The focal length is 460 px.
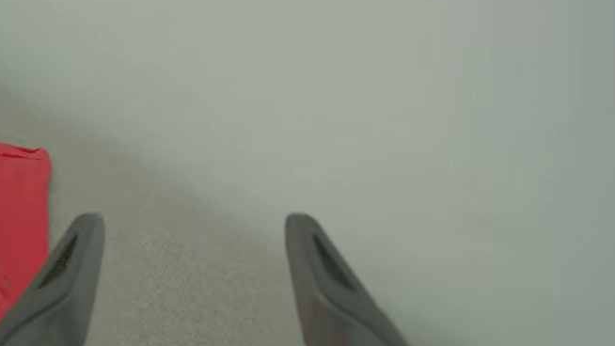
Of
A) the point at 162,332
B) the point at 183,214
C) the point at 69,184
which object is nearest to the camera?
the point at 162,332

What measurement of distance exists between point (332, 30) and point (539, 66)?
0.190 meters

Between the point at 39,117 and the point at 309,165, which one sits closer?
the point at 39,117

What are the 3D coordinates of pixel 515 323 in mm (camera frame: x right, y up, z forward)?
(234, -175, 586)

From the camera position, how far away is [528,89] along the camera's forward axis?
0.491 meters

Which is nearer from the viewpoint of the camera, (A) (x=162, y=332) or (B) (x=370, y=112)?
(A) (x=162, y=332)

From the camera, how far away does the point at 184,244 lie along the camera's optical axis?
399 mm

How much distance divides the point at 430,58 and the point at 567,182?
0.180 m

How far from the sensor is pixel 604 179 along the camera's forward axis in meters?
0.505

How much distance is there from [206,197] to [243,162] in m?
0.081

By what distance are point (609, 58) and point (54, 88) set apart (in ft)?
2.107

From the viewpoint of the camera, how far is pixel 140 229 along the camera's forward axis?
38.5cm

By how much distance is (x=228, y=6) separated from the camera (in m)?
0.519

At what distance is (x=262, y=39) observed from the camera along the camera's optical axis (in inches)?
20.68

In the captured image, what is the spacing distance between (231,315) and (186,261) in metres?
0.062

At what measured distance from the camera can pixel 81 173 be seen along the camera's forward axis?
0.416m

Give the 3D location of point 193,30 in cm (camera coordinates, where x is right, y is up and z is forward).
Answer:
(-13.4, 17.0, 54.0)

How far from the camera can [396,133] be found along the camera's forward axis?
533mm

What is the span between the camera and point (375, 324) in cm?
8.0

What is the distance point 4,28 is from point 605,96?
28.51 inches

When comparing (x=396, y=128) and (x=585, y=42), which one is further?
(x=396, y=128)

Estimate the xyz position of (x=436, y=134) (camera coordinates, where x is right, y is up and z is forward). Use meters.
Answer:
(0.129, 0.039, 0.525)

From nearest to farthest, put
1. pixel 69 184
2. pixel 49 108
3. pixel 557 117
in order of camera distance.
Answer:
pixel 69 184
pixel 557 117
pixel 49 108
